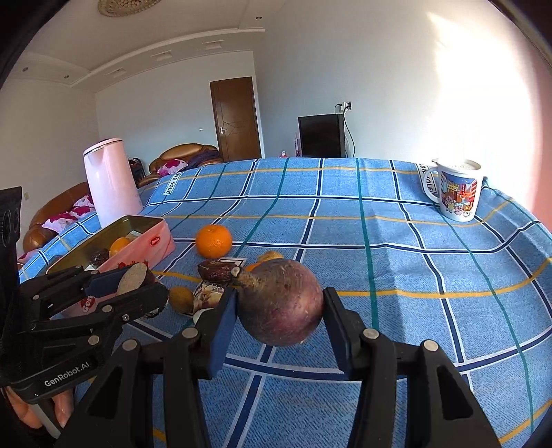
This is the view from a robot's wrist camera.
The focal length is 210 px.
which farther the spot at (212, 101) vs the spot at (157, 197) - The spot at (212, 101).
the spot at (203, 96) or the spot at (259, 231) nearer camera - The spot at (259, 231).
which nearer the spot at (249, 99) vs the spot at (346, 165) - The spot at (346, 165).
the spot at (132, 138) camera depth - 3.17m.
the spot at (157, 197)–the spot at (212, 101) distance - 4.11m.
